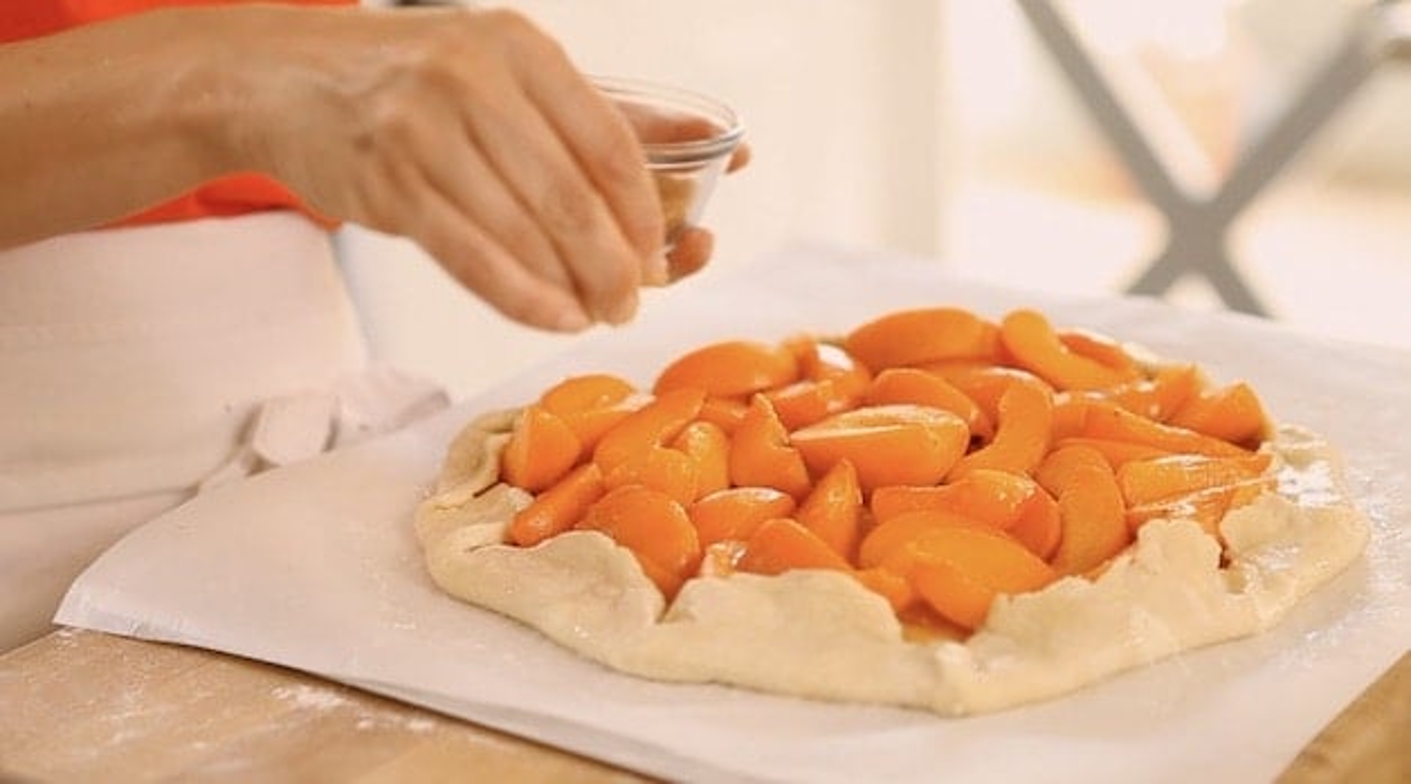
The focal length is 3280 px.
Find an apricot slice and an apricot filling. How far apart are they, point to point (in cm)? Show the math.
Apricot slice: pixel (886, 443), depth ≈ 107.4 cm
Apricot filling: pixel (890, 457), depth ≈ 107.2 cm
Difference across the image ≈ 0.5 cm
Depth difference = 107.4 - 107.2 = 0.2 cm
Straight-line distance = √(difference across the image² + depth difference²) = √(0.5² + 0.2²) = 0.5 cm
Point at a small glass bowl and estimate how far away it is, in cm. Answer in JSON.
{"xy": [677, 142], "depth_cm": 111.1}
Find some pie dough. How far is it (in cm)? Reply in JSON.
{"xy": [861, 627], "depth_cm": 100.0}
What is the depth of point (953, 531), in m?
1.021
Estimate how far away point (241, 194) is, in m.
1.209
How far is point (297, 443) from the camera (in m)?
1.198
